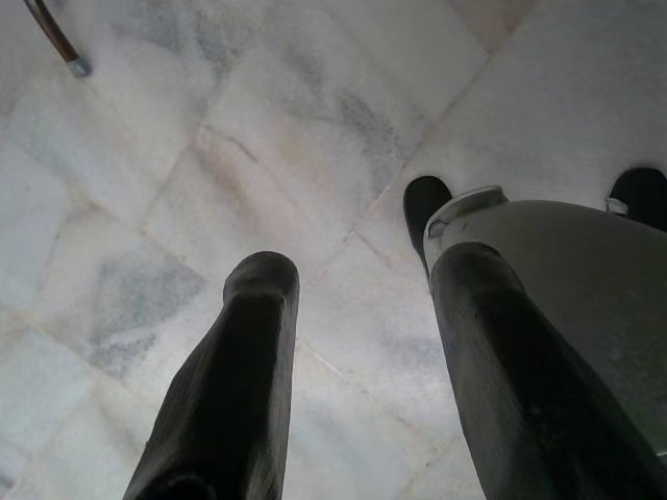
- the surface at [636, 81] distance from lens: 52 centimetres
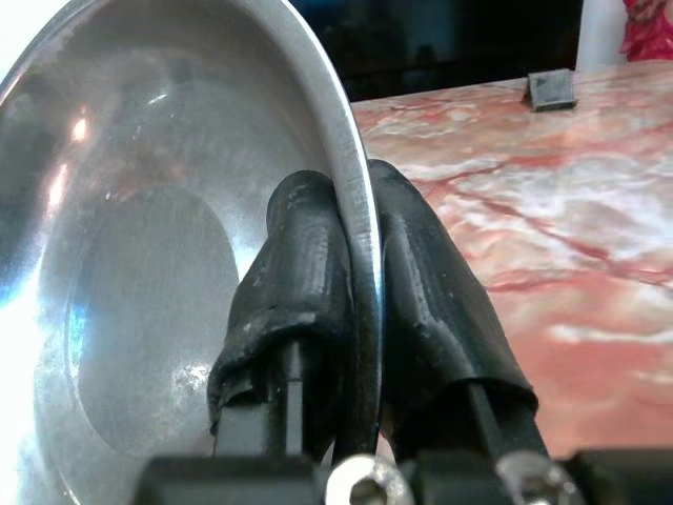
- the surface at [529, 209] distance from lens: 39 centimetres
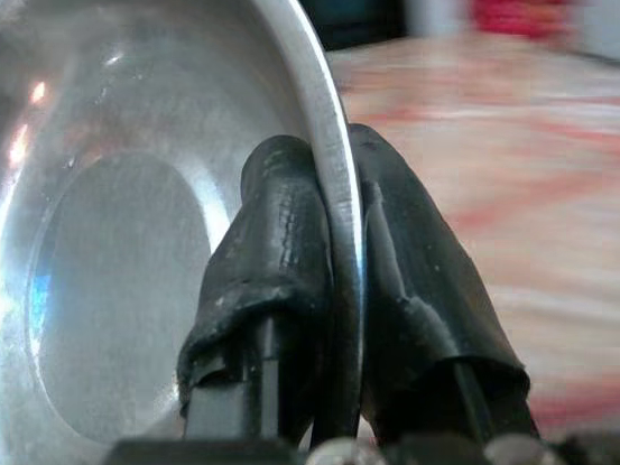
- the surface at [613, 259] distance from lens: 31 centimetres
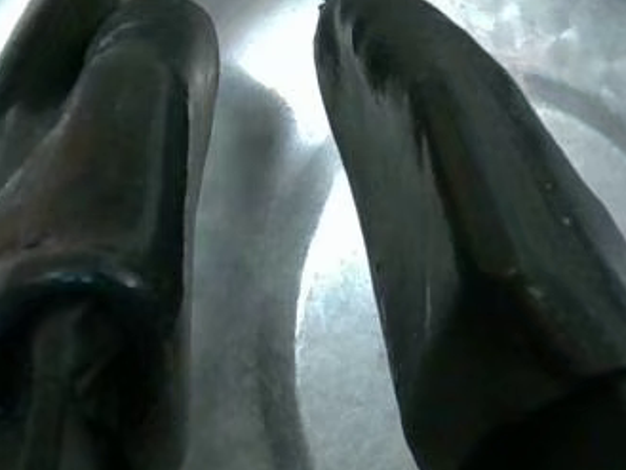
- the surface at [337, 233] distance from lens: 12 centimetres
